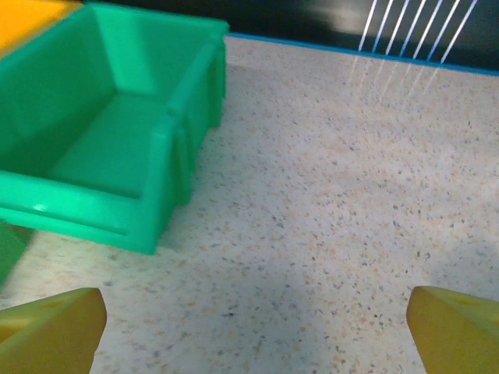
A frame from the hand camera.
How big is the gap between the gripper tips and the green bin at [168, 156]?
9.2 cm
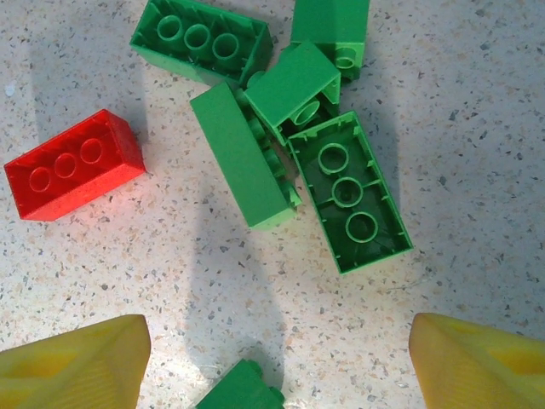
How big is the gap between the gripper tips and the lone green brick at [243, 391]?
7.1 cm
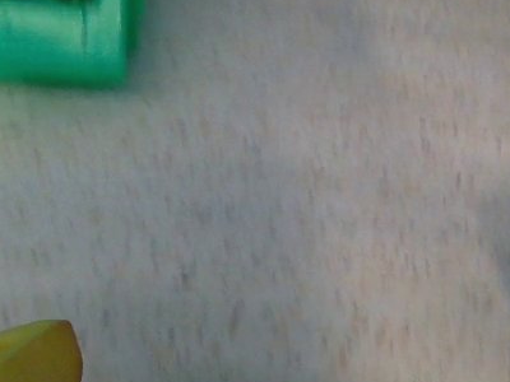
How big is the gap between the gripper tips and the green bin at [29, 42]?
17.0 cm
